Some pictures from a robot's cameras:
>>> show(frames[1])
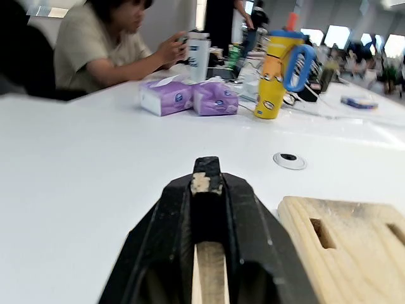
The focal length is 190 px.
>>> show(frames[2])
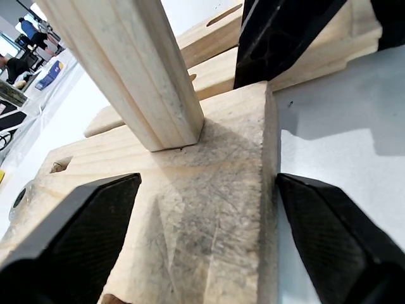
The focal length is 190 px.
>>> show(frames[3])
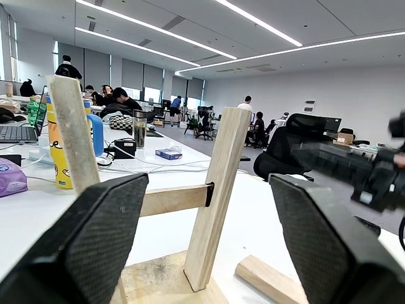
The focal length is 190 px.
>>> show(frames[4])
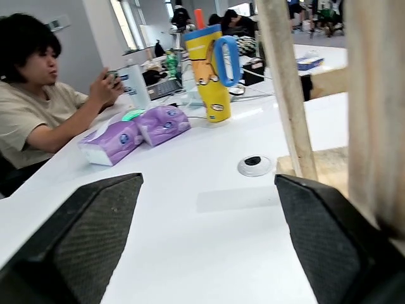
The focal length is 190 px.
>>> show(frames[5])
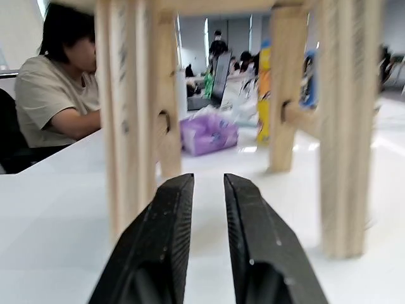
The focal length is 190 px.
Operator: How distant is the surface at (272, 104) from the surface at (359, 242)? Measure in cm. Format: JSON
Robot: {"value_cm": 18.0}
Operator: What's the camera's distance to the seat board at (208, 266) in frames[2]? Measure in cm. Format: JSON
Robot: {"value_cm": 7.0}
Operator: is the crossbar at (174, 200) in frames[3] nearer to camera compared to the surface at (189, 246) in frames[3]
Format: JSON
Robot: {"value": true}
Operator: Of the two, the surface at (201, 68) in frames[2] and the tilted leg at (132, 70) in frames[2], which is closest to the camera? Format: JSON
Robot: {"value": "tilted leg at (132, 70) in frames[2]"}
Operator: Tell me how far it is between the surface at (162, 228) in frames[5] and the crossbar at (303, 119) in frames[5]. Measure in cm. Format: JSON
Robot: {"value_cm": 20.0}
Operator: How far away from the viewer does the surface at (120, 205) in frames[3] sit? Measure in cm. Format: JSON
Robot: {"value_cm": 7.0}
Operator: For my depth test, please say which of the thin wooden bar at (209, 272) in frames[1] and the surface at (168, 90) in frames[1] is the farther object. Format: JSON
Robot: {"value": "surface at (168, 90) in frames[1]"}
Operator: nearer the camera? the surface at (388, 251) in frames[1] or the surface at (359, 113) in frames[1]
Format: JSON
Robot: {"value": "surface at (388, 251) in frames[1]"}
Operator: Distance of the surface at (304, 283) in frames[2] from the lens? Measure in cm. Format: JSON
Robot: {"value_cm": 8.2}
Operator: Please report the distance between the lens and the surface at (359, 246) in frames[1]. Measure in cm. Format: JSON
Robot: {"value_cm": 16.7}
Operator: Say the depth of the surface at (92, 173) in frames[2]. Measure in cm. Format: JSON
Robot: {"value_cm": 14.9}
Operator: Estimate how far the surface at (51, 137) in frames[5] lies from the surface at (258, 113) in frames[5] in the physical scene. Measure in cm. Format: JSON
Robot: {"value_cm": 81.7}
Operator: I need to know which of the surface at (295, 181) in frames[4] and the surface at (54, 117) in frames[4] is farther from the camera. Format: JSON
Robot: {"value": "surface at (54, 117) in frames[4]"}
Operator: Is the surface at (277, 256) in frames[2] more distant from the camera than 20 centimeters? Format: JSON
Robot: {"value": false}
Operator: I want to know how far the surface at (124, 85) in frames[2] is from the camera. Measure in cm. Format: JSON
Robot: {"value_cm": 9.8}
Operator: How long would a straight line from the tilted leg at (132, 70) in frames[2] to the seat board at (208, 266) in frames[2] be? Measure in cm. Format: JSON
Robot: {"value_cm": 9.0}
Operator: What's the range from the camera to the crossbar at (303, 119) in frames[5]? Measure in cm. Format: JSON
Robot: {"value_cm": 20.6}
